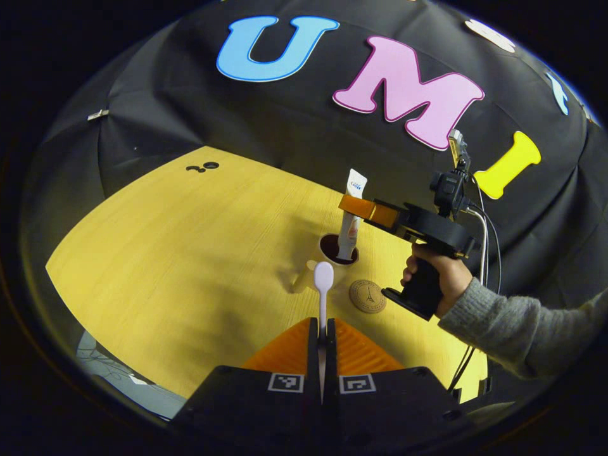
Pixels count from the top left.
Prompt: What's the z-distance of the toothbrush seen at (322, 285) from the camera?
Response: It's roughly 14.1 cm from the lens.

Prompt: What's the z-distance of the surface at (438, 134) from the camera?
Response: It's roughly 42.4 cm from the lens.

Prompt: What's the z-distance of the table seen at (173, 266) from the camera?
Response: It's roughly 31.8 cm from the lens.

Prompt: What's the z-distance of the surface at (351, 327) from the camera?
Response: It's roughly 11.8 cm from the lens.

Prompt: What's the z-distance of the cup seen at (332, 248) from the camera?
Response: It's roughly 38.0 cm from the lens.

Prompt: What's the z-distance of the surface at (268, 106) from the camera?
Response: It's roughly 49.9 cm from the lens.

